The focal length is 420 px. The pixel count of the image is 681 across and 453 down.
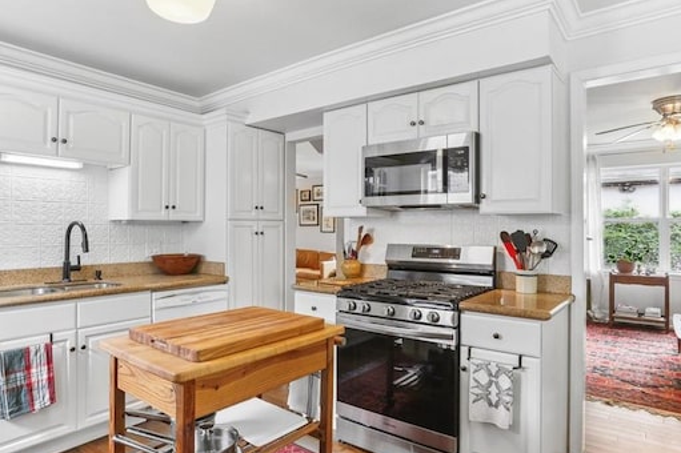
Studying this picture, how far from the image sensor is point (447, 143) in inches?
101

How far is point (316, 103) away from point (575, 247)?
6.56 feet

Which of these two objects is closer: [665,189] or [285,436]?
[285,436]

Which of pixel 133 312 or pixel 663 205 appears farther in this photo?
pixel 663 205

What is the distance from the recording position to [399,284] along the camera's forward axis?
2.74 metres

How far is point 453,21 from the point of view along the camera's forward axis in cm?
248

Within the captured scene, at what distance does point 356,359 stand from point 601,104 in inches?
138

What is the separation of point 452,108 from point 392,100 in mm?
438

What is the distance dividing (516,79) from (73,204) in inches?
125

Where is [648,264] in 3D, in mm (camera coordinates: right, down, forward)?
(4322, 537, 5898)

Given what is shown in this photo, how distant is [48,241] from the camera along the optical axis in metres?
3.05

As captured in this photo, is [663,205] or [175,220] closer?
[175,220]

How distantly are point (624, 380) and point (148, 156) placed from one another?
4.47 m

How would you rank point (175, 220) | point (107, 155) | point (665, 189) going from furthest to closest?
point (665, 189) → point (175, 220) → point (107, 155)

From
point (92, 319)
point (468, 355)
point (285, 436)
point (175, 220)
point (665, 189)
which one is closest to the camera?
point (285, 436)

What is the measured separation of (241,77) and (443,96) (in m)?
1.73

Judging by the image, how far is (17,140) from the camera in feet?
8.65

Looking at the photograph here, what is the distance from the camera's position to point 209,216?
367cm

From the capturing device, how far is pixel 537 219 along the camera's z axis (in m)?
2.62

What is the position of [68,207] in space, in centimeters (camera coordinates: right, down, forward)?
(-204, -14, 317)

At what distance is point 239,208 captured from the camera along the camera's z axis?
3599mm

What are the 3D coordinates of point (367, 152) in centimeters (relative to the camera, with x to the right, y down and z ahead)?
(18, -51, 292)

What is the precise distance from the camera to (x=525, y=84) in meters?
2.36
